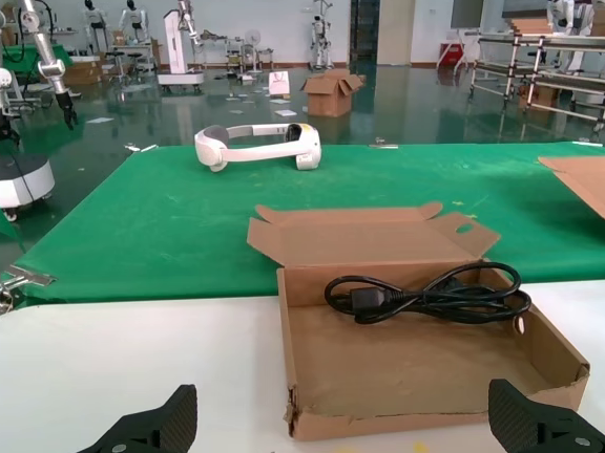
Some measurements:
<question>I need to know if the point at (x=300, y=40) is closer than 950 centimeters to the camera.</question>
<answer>yes</answer>
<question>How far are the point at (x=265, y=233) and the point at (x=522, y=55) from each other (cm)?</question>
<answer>509.6</answer>
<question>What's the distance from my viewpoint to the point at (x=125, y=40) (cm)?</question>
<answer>579.2</answer>
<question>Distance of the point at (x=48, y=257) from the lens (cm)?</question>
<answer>52.3</answer>
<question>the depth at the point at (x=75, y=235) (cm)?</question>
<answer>58.0</answer>
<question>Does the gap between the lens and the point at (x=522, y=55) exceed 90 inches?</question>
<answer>yes</answer>
